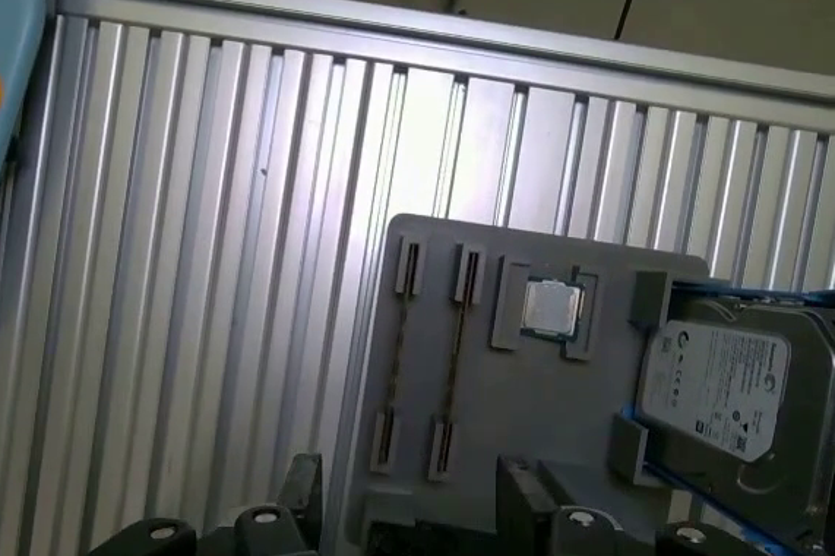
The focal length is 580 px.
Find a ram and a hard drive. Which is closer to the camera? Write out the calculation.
Ram: at (454, 362), depth ≈ 36.1 cm
Hard drive: at (731, 388), depth ≈ 27.8 cm
Depths: 27.8 < 36.1
Closer: hard drive
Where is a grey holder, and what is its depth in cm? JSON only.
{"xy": [544, 414], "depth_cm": 36.7}
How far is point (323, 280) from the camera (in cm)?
37.1
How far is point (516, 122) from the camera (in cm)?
36.8
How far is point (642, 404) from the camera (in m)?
0.354
